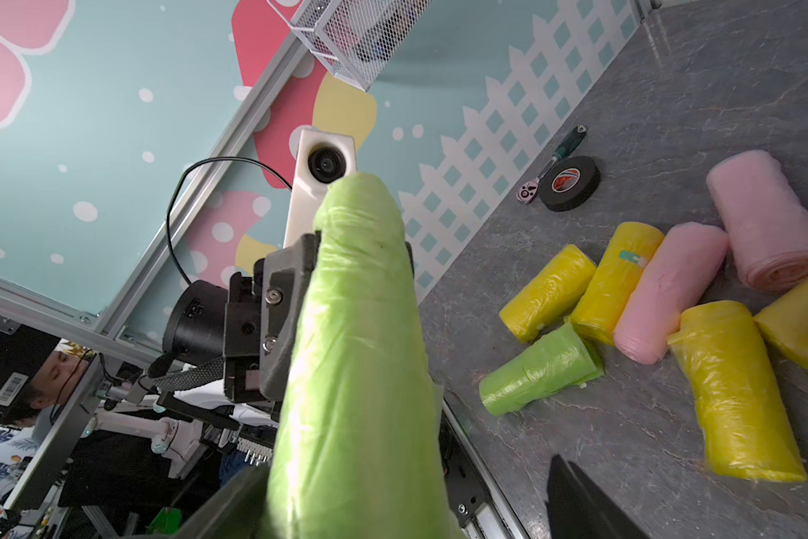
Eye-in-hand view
(1) To get the pink roll seen at (780, 247) over to the yellow roll seen at (556, 288), would it have to move closer to the camera or farther from the camera?
Solution: farther
(2) Imagine someone sliding the pink roll seen at (780, 247) over to the green roll seen at (560, 360). Right or left, in the image?
Solution: left
(3) Does the yellow roll seen at (556, 288) have to shift right or left so it's in the horizontal middle of the photo?
Solution: left
(4) In the photo, compared with the pink roll seen at (780, 247), is the green roll seen at (560, 360) down or up?
Solution: down
